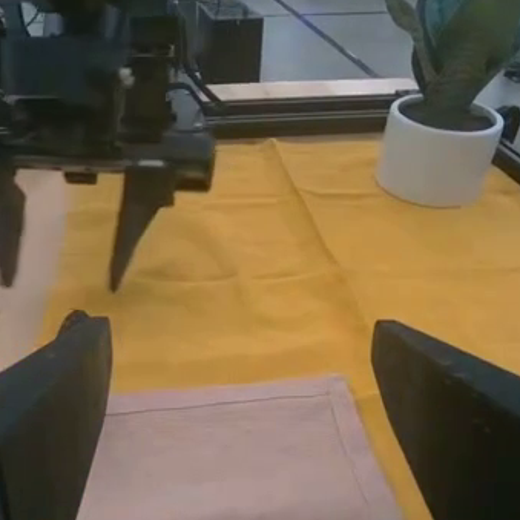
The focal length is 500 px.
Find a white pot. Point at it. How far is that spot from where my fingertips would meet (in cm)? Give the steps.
Where the fingertips would meet: pixel (248, 349), depth: about 10.9 cm
White pot: pixel (436, 160), depth: about 43.5 cm
Forward = object depth - fingertip depth = 43.5 - 10.9 = 32.6 cm
Right of the fingertips: about 19.7 cm
Down from the fingertips: about -11.0 cm
Distance = sqrt(forward^2 + right^2 + down^2) = sqrt(32.6^2 + 19.7^2 + (-11.0)^2) = 39.6 cm
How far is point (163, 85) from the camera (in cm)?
53.3
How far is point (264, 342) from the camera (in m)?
0.33
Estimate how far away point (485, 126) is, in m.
0.45
